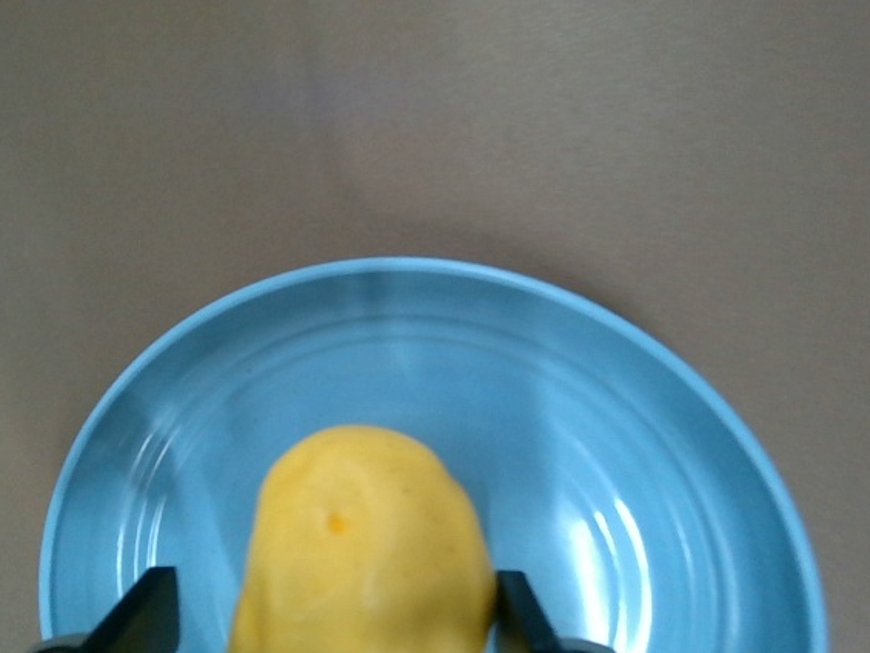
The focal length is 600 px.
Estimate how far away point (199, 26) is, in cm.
15.3
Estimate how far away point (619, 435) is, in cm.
14.6
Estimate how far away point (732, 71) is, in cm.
13.8
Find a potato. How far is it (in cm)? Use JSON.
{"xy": [354, 586], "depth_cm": 12.2}
